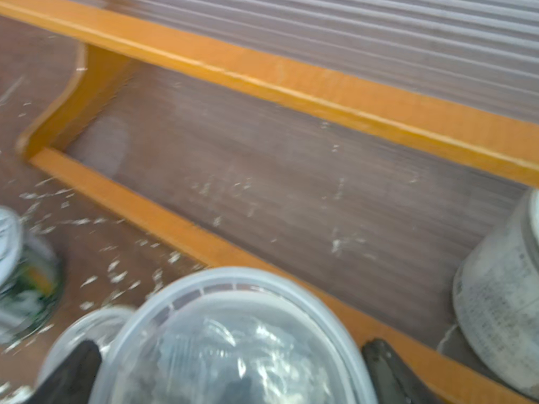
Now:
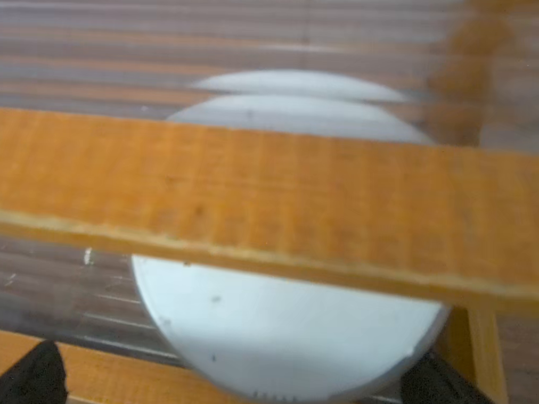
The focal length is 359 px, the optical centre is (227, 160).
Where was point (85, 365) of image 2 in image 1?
[354, 322]
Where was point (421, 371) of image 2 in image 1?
on the gripper
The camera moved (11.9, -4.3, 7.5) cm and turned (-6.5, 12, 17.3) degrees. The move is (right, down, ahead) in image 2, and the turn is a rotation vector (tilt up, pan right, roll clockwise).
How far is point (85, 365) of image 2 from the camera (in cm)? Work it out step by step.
In image 1: (354, 322)
Lens distortion: small, but non-square pixels can throw off triangulation
Depth ≈ 17.0 cm
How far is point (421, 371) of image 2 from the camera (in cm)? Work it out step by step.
In image 1: it moves with the camera, so can't triangulate
Depth ≈ 8.5 cm
